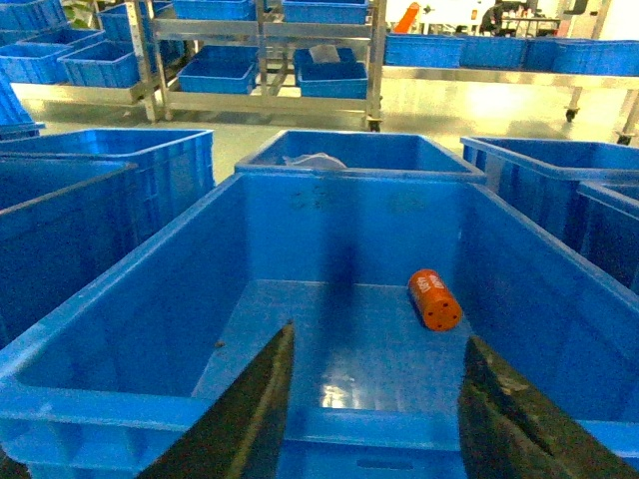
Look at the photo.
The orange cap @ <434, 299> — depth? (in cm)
45.8cm

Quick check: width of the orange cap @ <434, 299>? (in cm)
4.4cm

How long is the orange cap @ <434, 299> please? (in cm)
8.3cm

